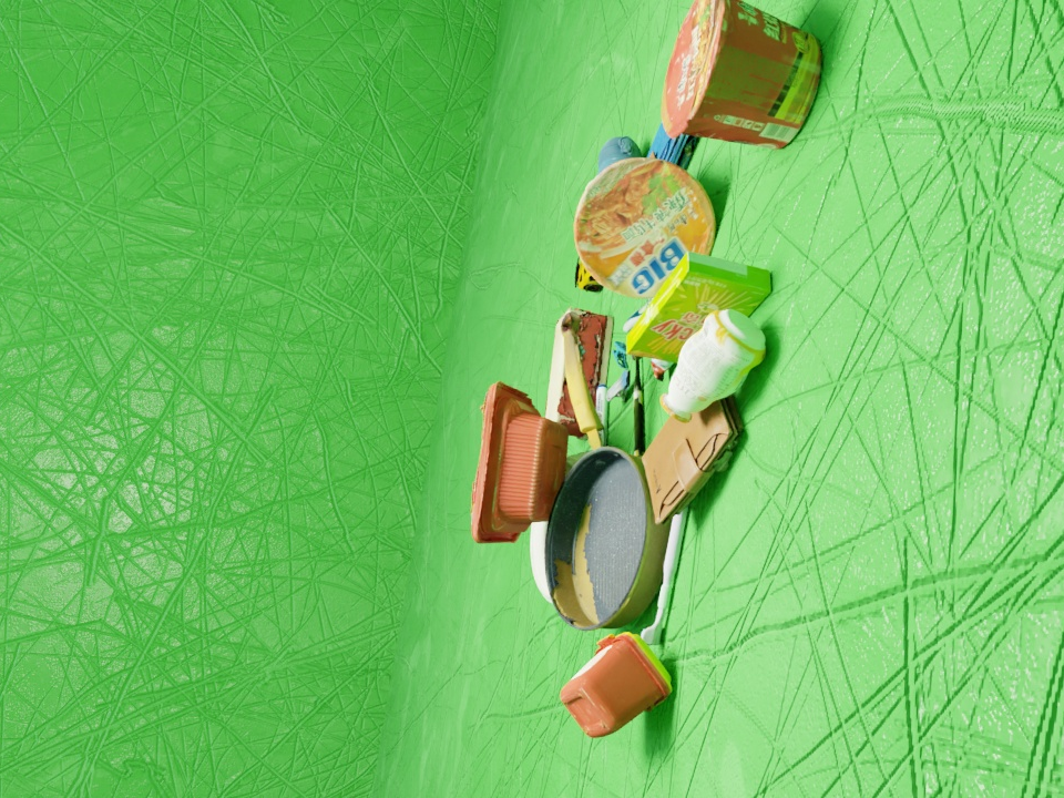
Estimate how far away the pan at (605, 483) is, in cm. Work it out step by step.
Endpoints: (575, 318), (553, 606)
Real span ≈ 31.7 cm
Span in the image = √((575 − 553)² + (606 − 318)²) = 289 px
Focal length ≈ 1020 px
Distance = focal length × real span / span in the image = 1020 × 31.7 / 289 = 111.9 cm
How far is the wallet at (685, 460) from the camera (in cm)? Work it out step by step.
Endpoints: (734, 397), (649, 492)
Real span ≈ 12.2 cm
Span in the image = √((734 − 649)² + (492 − 397)²) = 127 px
Distance = focal length × real span / span in the image = 1020 × 12.2 / 127 = 98.0 cm
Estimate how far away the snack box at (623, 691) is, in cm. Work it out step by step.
Endpoints: (571, 716), (656, 655)
Real span ≈ 10.0 cm
Span in the image = √((656 − 571)² + (716 − 655)²) = 105 px
Distance = focal length × real span / span in the image = 1020 × 10.0 / 105 = 97.1 cm
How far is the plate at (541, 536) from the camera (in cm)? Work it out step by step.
Endpoints: (578, 451), (545, 600)
Real span ≈ 19.0 cm
Span in the image = √((578 − 545)² + (600 − 451)²) = 153 px
Distance = focal length × real span / span in the image = 1020 × 19.0 / 153 = 126.7 cm
